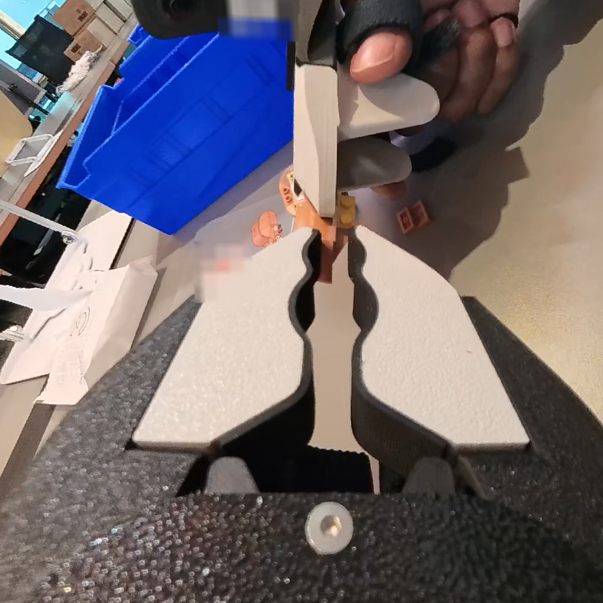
the surface at (344,468) observed depth ... 0.182 m
the surface at (408,470) range from camera ... 0.072 m
the surface at (601,115) depth estimate ... 0.169 m
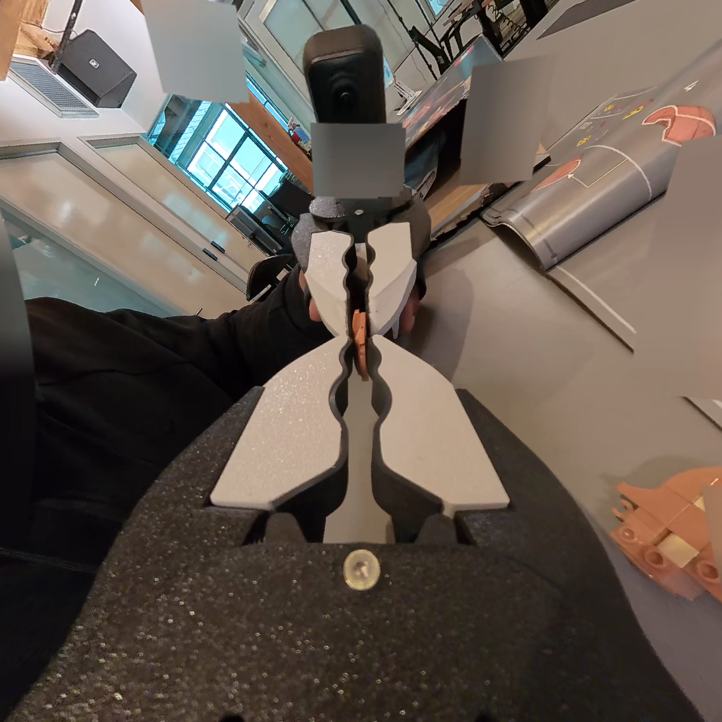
the surface at (127,91) observed depth ... 3.301 m
the surface at (49,562) range from camera ... 0.178 m
the surface at (161,139) depth estimate ... 3.842 m
